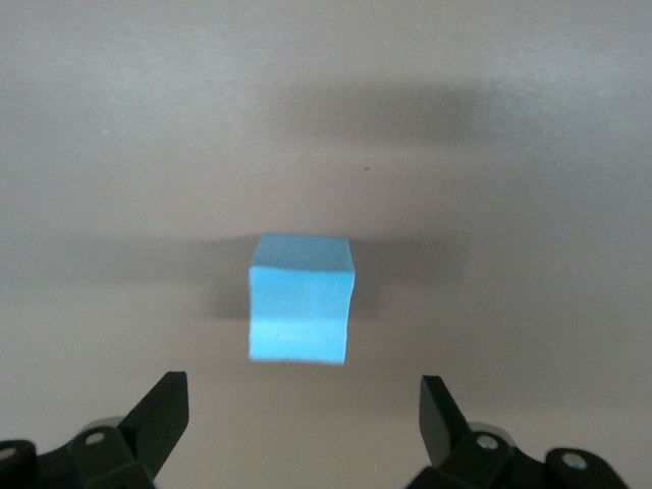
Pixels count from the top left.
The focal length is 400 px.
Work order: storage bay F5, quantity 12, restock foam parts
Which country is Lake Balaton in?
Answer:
Hungary
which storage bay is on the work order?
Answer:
The work order lists storage bay F5.
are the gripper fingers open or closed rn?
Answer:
Open, not holding anything
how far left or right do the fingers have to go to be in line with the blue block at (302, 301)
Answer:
left 0.5 cm
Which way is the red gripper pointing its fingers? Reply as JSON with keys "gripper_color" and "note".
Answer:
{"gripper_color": "black", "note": "The gripper isn't red; its fingers are black and point up into the frame from the bottom."}
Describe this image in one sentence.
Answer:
A light blue block sits on a plain greyish surface, with two black gripper fingers reaching in from the bottom corners.
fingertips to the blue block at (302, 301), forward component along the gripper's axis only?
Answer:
approximately 6.3 cm
